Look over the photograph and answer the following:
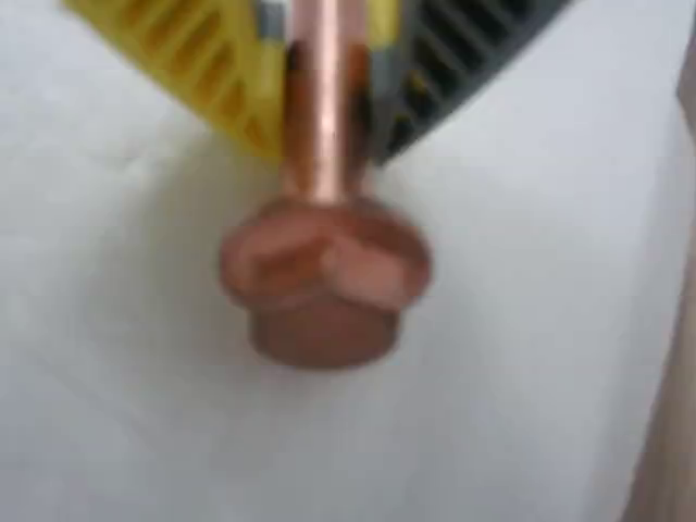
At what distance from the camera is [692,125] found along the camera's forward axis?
0.328 feet

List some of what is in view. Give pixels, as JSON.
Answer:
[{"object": "copper bolt", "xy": [324, 285]}]
